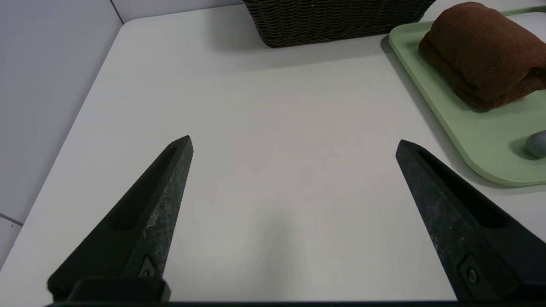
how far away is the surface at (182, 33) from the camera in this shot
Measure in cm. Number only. 45.8
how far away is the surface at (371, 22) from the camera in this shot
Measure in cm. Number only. 38.0
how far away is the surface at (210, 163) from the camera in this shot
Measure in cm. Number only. 28.8
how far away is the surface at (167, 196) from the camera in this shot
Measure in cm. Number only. 9.1
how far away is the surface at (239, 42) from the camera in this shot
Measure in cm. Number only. 42.5
